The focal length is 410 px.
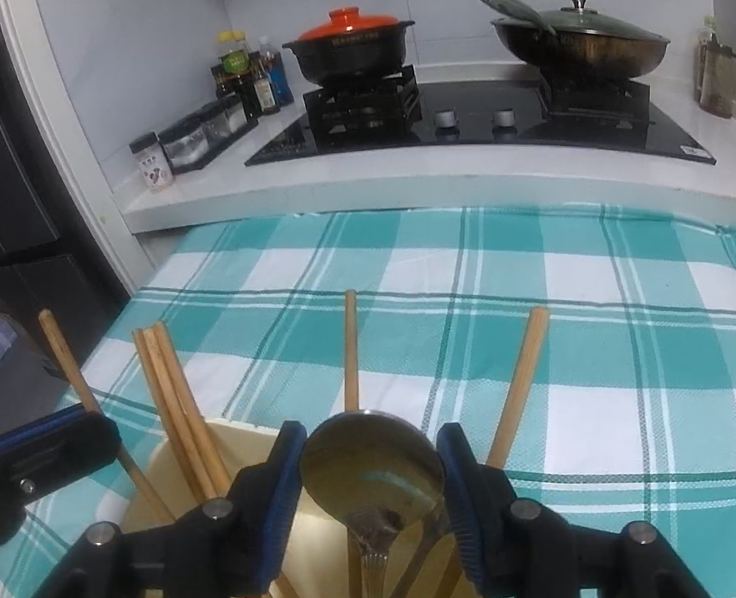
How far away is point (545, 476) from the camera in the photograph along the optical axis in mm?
233

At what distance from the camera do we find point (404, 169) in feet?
1.613

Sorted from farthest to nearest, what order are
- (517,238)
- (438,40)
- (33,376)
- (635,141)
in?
(33,376), (438,40), (635,141), (517,238)

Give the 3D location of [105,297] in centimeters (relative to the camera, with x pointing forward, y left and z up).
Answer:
(74.0, 56.7, 1.1)

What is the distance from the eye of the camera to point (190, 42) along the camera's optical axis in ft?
2.429

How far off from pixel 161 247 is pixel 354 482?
0.733 metres

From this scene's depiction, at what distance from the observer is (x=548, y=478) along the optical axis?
0.760 feet

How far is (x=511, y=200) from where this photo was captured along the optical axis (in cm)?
45.4

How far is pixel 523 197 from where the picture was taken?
0.447 metres

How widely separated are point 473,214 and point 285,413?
12.38 inches

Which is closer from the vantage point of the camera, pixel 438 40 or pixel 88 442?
pixel 88 442

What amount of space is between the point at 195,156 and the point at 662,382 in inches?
31.36

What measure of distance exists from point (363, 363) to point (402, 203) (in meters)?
0.242

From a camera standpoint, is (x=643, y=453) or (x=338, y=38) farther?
(x=338, y=38)

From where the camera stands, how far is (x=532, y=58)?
1.751ft

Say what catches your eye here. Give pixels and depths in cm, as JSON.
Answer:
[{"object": "teal-and-white checked tablecloth", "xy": [606, 331], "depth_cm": 30.8}, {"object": "holder", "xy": [243, 442], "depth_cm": 16.7}, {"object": "glossy metal spoon", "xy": [373, 465], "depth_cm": 9.6}]

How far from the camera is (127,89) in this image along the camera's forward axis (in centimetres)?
60.6

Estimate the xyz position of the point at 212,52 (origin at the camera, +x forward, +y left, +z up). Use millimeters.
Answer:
(820, 386, 623)
